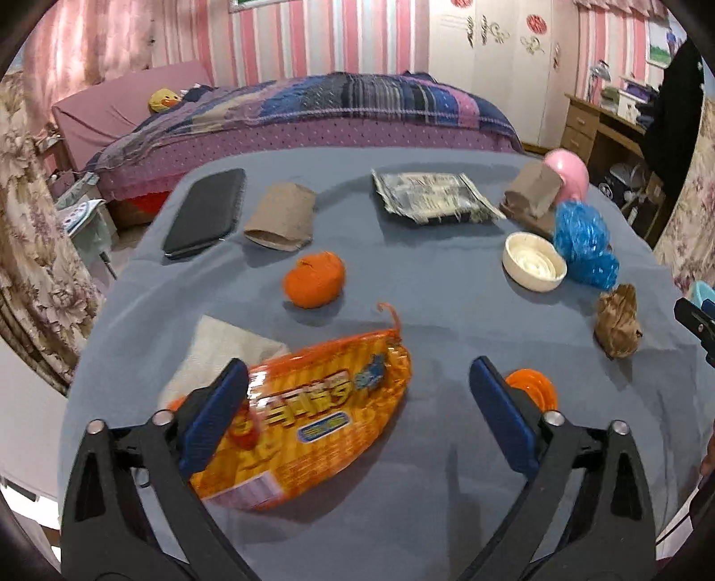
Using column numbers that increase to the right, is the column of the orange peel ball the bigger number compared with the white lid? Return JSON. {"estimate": "no"}
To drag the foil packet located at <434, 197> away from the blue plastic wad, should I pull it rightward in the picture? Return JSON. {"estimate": "no"}
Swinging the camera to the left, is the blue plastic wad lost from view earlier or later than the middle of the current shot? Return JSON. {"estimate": "earlier"}
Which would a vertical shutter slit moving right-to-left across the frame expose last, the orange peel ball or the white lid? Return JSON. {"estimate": "the orange peel ball"}
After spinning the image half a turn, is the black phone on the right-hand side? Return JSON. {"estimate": "yes"}
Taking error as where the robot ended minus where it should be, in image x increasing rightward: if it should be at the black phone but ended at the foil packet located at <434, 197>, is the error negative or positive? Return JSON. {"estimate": "positive"}
